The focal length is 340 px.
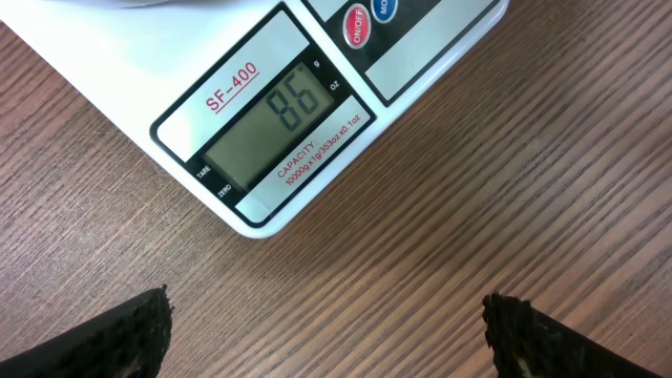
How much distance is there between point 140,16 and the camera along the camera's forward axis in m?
0.114

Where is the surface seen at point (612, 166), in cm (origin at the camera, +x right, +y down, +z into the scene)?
(14.4, -1.2, 17.7)

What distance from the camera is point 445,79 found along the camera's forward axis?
15.7cm

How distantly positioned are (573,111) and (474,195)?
0.066 meters

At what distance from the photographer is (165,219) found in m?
0.149

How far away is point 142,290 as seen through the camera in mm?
153

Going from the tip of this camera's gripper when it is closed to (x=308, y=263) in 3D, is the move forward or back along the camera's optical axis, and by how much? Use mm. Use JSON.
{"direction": "forward", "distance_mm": 67}

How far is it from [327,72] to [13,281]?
0.522 ft

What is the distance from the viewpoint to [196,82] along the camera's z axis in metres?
0.121

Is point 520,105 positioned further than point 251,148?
Yes

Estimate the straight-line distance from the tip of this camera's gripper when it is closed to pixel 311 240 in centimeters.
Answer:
6.7

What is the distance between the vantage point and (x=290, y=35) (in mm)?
124

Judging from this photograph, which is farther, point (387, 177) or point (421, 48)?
point (387, 177)

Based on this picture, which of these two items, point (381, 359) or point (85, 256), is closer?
point (85, 256)

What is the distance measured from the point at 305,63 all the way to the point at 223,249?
0.089 meters

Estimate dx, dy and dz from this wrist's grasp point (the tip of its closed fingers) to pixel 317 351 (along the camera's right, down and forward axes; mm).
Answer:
(-9, 47, 75)

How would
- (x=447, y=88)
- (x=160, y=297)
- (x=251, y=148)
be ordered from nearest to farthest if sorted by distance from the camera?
1. (x=160, y=297)
2. (x=251, y=148)
3. (x=447, y=88)

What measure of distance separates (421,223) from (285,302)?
0.077 m

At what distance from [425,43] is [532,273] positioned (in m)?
0.133

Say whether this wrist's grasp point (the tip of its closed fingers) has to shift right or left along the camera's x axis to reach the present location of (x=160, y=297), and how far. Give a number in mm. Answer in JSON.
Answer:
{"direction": "left", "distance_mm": 47}

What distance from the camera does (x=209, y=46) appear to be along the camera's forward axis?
0.119 meters

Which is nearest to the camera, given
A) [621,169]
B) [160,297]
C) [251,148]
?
[160,297]

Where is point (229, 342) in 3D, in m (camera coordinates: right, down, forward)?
(-0.052, 0.074, 0.163)

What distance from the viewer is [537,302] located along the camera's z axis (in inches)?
7.29

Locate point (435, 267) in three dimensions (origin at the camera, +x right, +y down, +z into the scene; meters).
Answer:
(0.049, 0.039, 0.172)

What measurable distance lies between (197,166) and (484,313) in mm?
160

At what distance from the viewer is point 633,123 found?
175mm
